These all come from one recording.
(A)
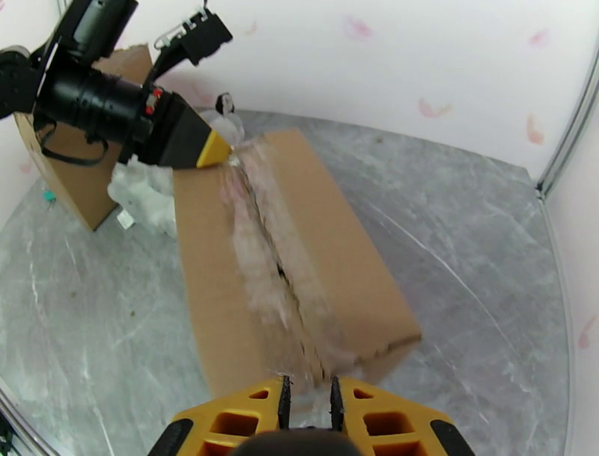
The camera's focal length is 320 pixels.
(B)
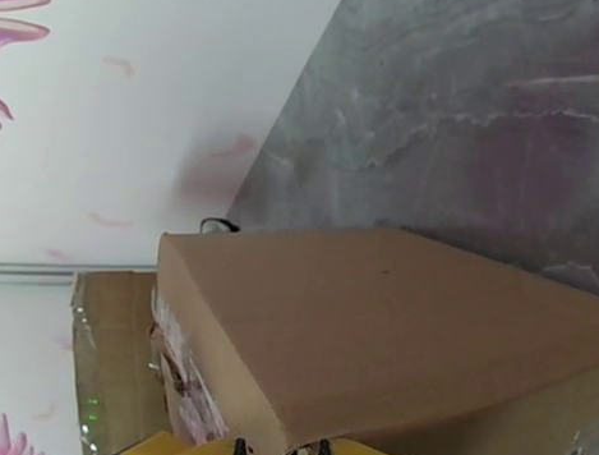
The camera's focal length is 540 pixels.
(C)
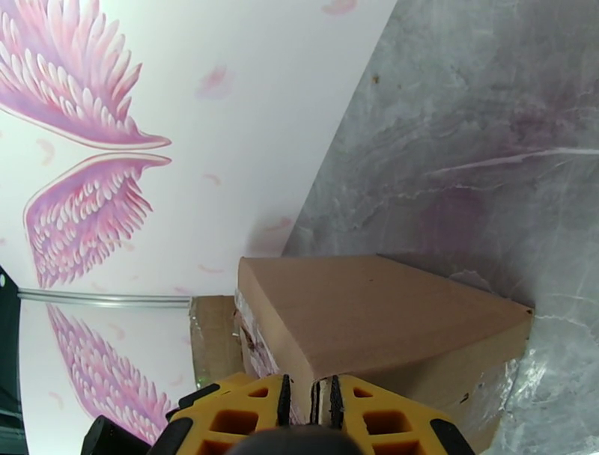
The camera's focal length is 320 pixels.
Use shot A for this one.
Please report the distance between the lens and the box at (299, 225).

22.8 cm

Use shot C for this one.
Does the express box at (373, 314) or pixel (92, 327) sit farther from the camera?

Pixel (92, 327)

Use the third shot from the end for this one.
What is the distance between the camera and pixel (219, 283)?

20.7 cm

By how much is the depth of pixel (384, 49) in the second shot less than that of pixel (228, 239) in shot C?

31.3 cm

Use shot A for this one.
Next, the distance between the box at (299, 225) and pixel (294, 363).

9.7 cm

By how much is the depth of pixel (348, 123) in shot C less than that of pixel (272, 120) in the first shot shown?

15.4 cm

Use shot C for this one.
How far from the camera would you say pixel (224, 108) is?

42.4 cm

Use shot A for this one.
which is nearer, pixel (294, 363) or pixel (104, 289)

Pixel (294, 363)

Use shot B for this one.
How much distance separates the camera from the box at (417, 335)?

17.1 cm

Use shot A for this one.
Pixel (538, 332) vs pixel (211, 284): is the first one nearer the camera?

No

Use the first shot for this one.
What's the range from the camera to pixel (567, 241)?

44.8 cm

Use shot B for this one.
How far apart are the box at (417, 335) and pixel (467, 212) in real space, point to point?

16.1 cm

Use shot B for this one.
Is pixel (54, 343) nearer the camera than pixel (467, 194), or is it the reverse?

Pixel (467, 194)

